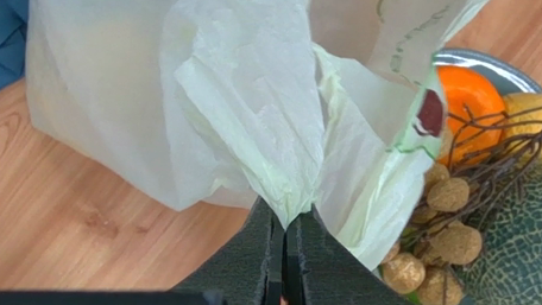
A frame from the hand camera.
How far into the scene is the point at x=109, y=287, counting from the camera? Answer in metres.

0.383 m or so.

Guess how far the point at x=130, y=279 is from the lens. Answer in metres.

That's 0.385 m.

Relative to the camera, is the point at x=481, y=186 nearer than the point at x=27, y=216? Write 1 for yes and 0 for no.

1

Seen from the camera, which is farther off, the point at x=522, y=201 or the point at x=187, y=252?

the point at x=187, y=252

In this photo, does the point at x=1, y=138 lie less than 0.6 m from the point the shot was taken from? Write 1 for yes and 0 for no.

1

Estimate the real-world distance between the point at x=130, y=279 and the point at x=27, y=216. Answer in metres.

About 0.087 m, straight-line.

